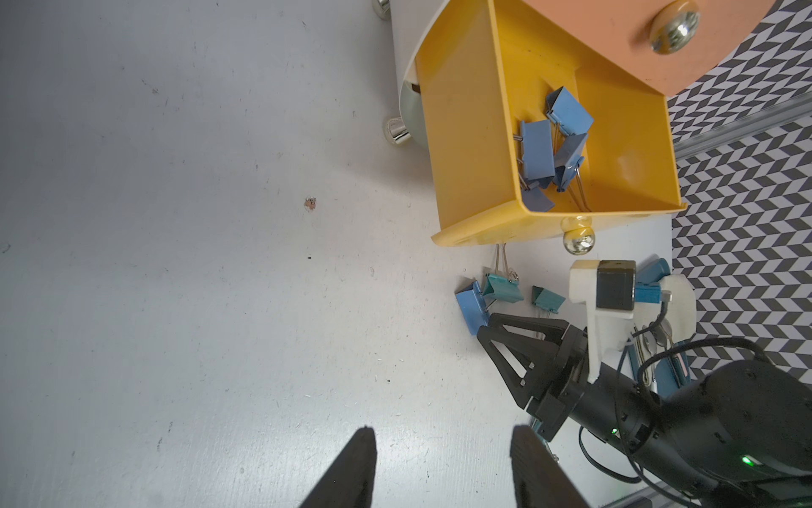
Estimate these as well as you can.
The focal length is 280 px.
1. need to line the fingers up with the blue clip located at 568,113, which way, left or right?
right
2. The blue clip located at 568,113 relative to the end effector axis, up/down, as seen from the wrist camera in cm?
9.2 up
